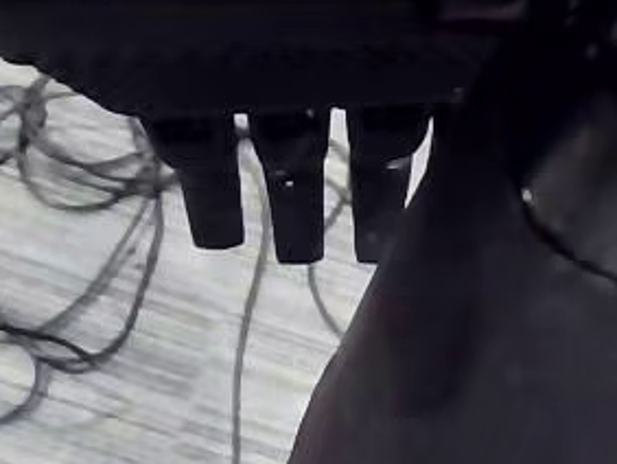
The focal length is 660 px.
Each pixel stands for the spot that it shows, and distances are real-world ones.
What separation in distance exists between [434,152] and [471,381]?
0.075 ft

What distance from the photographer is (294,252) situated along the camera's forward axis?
20.6 centimetres

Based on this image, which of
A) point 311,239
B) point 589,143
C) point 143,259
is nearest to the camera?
point 589,143

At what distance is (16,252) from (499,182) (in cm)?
73.3

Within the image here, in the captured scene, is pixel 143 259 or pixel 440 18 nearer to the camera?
pixel 440 18

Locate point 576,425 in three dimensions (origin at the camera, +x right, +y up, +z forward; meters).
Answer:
(0.023, -0.017, 0.055)

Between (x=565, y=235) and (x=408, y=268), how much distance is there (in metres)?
0.017

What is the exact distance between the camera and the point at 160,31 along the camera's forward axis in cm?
6.5

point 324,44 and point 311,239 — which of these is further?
point 311,239

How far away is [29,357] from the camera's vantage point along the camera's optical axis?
0.661 meters

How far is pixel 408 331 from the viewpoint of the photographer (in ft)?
0.207

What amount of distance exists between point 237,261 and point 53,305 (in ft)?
0.623

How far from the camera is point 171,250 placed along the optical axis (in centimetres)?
73.4

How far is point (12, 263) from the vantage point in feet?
2.319

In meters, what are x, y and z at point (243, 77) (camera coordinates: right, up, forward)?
(-0.007, 0.017, 0.075)

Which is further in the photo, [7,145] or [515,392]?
[7,145]

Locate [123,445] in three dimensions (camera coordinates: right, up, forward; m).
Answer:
(-0.174, -0.203, 0.633)

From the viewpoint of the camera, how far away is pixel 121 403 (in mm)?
651

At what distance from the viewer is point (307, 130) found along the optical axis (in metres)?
0.135

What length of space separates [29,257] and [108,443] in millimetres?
215

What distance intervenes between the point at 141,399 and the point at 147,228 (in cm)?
19.0

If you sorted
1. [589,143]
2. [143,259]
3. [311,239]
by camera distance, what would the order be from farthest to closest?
[143,259] > [311,239] > [589,143]

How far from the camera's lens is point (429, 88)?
2.89 inches
